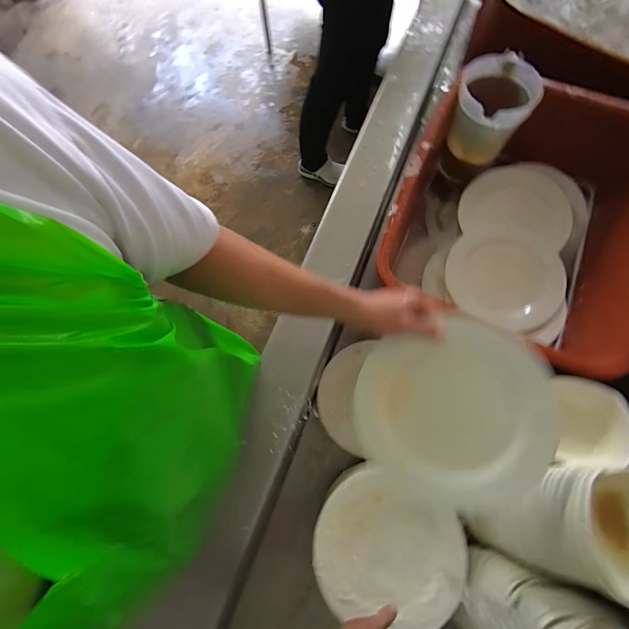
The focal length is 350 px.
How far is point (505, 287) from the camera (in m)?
0.735
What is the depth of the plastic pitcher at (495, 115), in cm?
72.2
